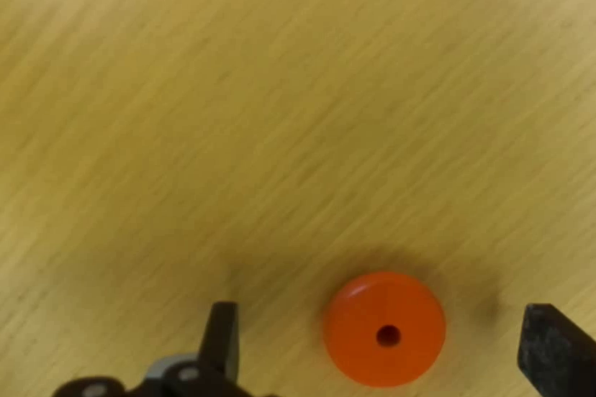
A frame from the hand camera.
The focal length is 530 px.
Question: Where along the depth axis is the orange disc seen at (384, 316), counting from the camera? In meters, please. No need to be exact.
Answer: 0.16 meters.

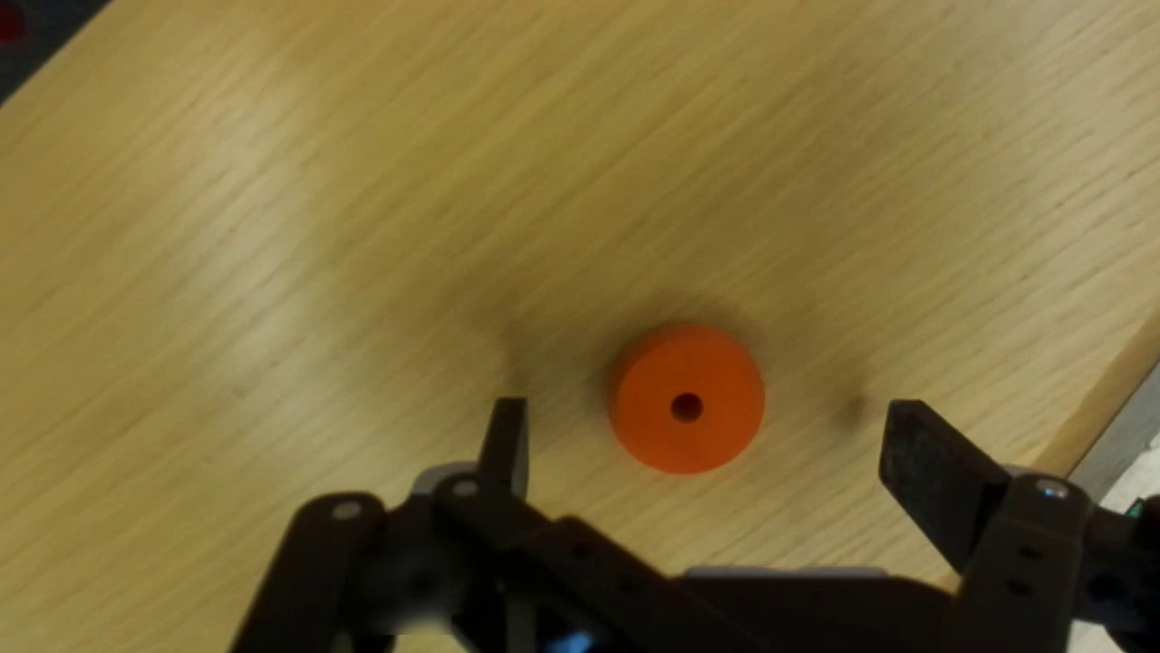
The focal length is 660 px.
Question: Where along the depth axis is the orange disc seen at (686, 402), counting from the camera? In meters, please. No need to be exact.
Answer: 0.16 meters.

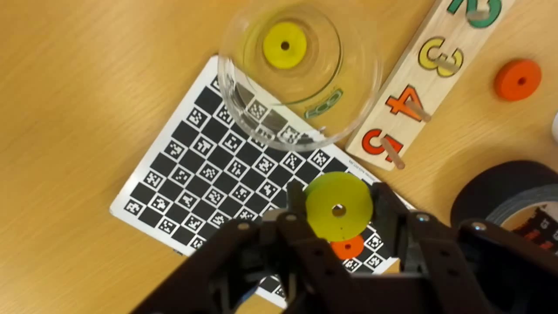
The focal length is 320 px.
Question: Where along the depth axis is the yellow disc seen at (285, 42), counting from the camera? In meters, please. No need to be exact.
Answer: 0.27 meters.

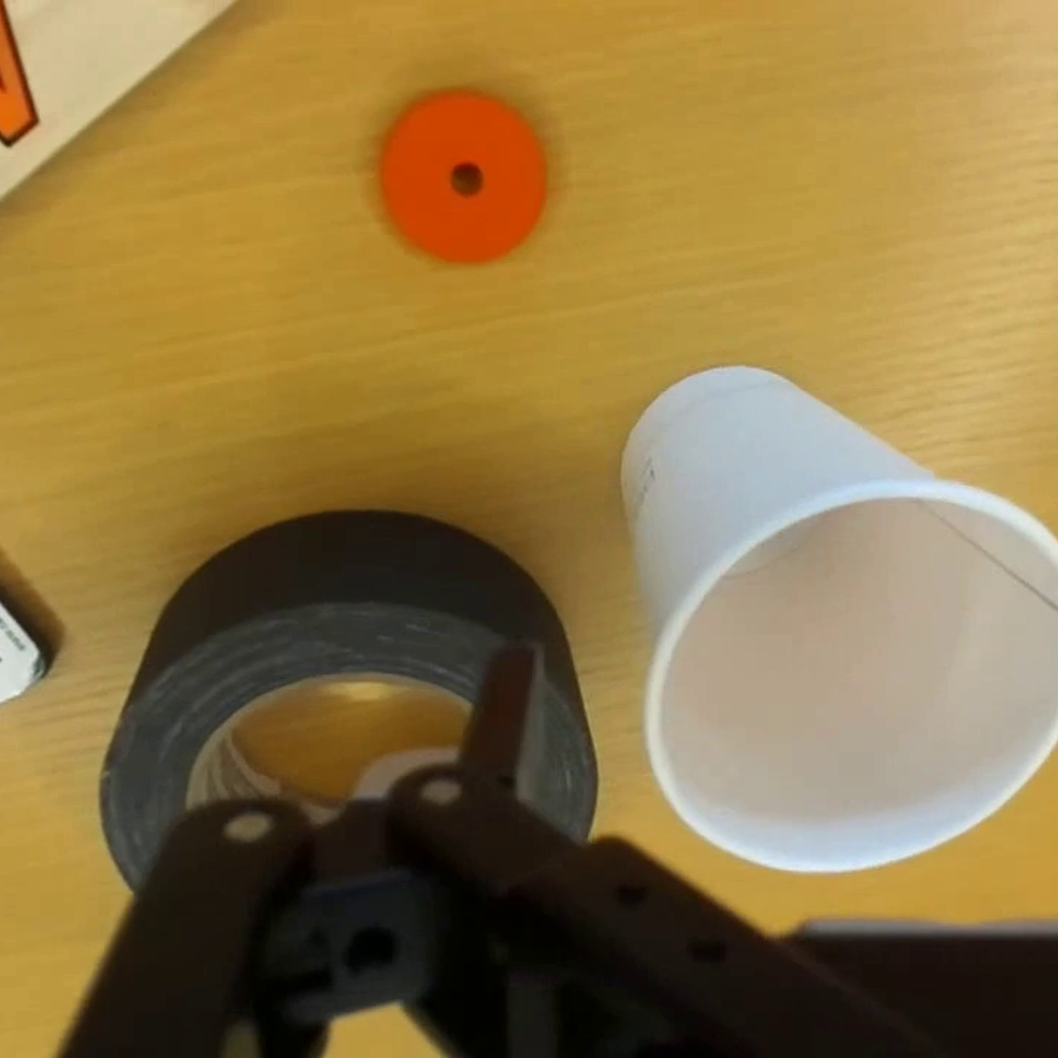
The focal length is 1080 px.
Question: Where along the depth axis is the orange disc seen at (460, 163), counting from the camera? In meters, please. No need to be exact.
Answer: 0.24 meters.

